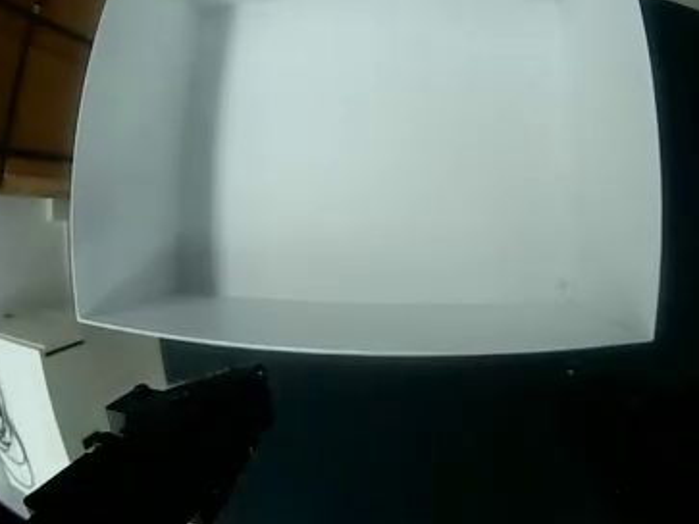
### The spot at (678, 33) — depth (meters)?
around 0.274 m

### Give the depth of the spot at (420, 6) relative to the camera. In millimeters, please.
around 318 mm

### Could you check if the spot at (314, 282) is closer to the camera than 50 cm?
yes

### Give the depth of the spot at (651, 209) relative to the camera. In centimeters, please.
around 18.1 cm

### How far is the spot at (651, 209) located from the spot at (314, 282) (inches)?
around 10.6 in

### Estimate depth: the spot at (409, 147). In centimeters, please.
around 33.3 cm

